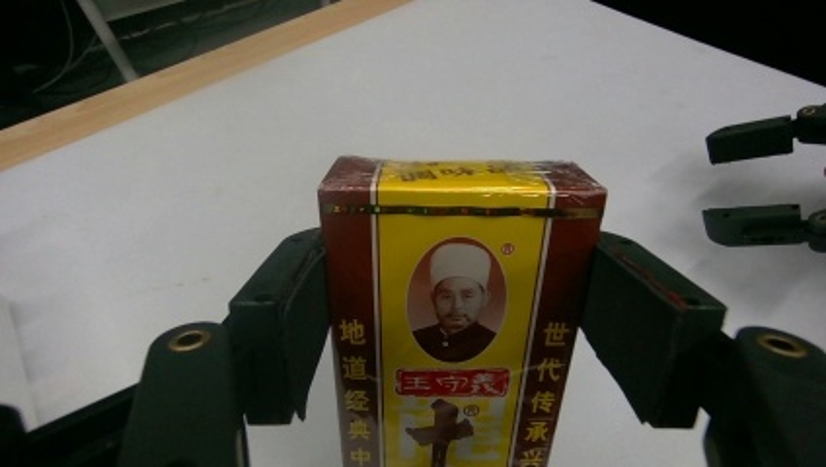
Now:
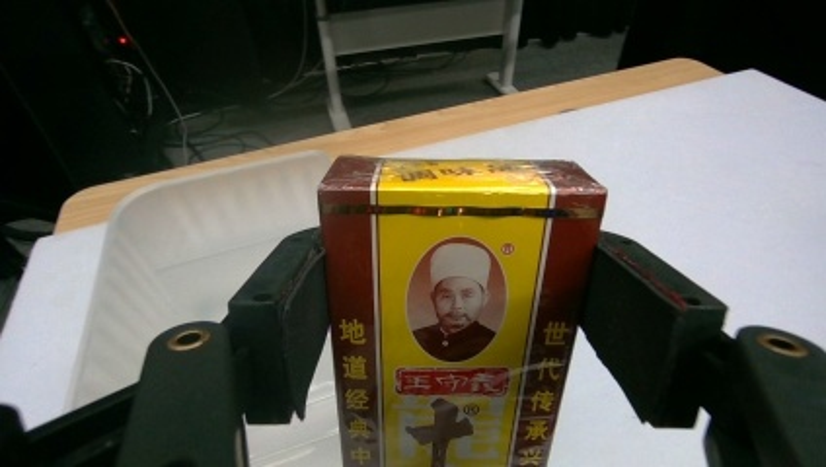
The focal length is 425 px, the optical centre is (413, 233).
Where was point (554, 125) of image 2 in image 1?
[287, 65]
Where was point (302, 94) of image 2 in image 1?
[90, 75]
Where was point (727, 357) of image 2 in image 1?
on the gripper
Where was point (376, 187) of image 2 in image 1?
moved
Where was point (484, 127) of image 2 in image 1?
[210, 83]
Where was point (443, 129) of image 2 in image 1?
[158, 95]
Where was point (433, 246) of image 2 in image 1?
moved
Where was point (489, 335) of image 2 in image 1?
moved
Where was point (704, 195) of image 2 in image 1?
[445, 115]
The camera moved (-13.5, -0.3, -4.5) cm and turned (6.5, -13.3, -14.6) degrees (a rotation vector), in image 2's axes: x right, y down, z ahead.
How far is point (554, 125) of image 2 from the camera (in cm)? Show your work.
Same point in image 1: (287, 65)
Lens distortion: small
With the camera's turn undone = (287, 65) rotated by (-6.5, 13.3, 14.6) degrees = (428, 110)
Parallax in x = 428 − 554 = -126 px
Pixels from centre = 428 − 413 = 15 px
Depth = (focal length × move right − pixels from centre × move ahead) ÷ parallax = (425 × (-13.5) − 15 × (-4.5)) ÷ (-126) = (-5737.5 − (-67.5)) ÷ (-126) = -5670 ÷ (-126) = 45.0 cm
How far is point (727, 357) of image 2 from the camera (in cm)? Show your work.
Same point in image 1: it moves with the camera, so can't triangulate
Depth by eye ≈ 6.4 cm
